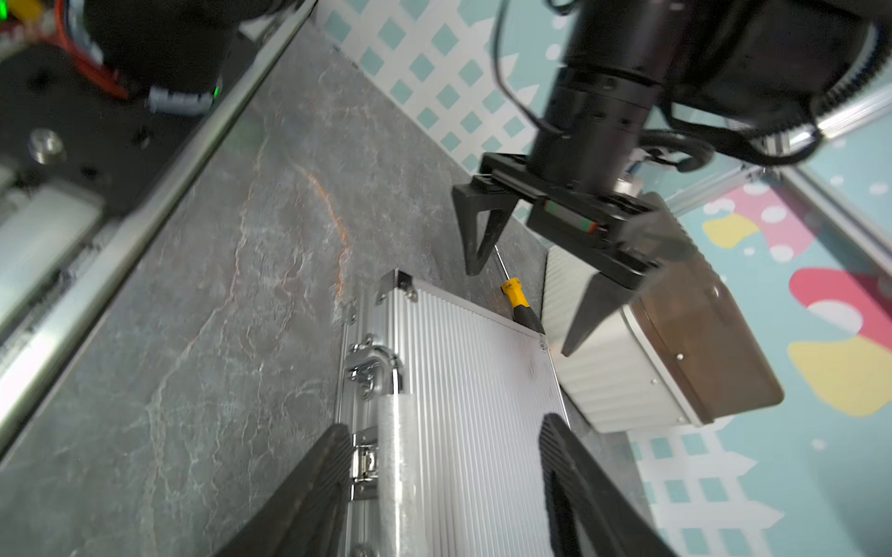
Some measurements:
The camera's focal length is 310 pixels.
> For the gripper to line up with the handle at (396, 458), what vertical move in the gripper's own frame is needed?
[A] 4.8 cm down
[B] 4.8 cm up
[A] 4.8 cm down
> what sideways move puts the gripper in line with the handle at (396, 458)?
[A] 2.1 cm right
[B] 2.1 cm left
[B] 2.1 cm left
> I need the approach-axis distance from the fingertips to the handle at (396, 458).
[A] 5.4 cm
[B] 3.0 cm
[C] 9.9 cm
[B] 3.0 cm
